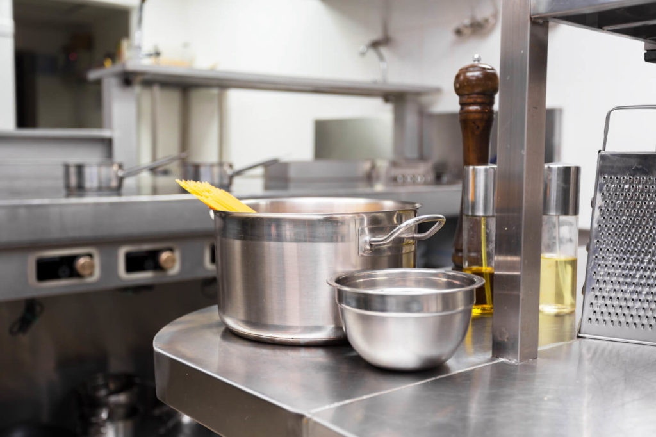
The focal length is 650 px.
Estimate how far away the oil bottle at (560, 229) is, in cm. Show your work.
Opposite edges: (563, 163), (557, 315)
Physical size ~ 19.7 cm
Size in the image = sqrt((563 - 557)**2 + (315 - 163)**2) = 152 px
Depth = focal length * physical size / size in the image = 650 * 19.7 / 152 = 84.2 cm
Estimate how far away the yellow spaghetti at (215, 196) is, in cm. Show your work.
Opposite edges: (177, 179), (250, 213)
Physical size ~ 9.6 cm
Size in the image = sqrt((250 - 177)**2 + (213 - 179)**2) = 81 px
Depth = focal length * physical size / size in the image = 650 * 9.6 / 81 = 77.0 cm
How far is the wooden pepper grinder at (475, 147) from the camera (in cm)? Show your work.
Opposite edges: (464, 66), (462, 268)
Physical size ~ 26.8 cm
Size in the image = sqrt((464 - 462)**2 + (268 - 66)**2) = 202 px
Depth = focal length * physical size / size in the image = 650 * 26.8 / 202 = 86.2 cm
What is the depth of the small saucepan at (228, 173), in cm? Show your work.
Opposite edges: (181, 165), (279, 161)
Physical size ~ 36.0 cm
Size in the image = sqrt((279 - 181)**2 + (165 - 161)**2) = 98 px
Depth = focal length * physical size / size in the image = 650 * 36.0 / 98 = 238.8 cm
